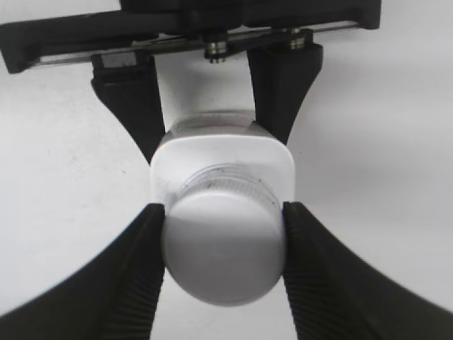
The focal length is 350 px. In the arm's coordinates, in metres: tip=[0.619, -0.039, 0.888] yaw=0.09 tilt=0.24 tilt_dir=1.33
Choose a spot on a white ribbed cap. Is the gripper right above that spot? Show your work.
White ribbed cap: at (223, 244)
Spot straight below the gripper: (224, 229)
Error right in the picture ≈ -0.002 m
Error up in the picture ≈ 0.007 m, ignoring height (the point only appears below the landing spot because of the viewpoint)
Picture right, in the arm's axes = (cos(yaw), sin(yaw)) = (cos(0.09), sin(0.09)) = (0.996, 0.090)
Picture up, in the arm's axes = (-sin(yaw), cos(yaw)) = (-0.090, 0.996)
Move = error right × picture right + error up × picture up = -0.002 × (0.996, 0.090) + 0.007 × (-0.090, 0.996) = (-0.003, 0.007) m
Goal = tip + move = (0.619, -0.039) + (-0.003, 0.007) = (0.616, -0.032) m
Distance to move = √((-0.003)² + 0.007²) = 0.008 m
Lined up (within 0.02 m)? 0.008 < 0.02, so yes
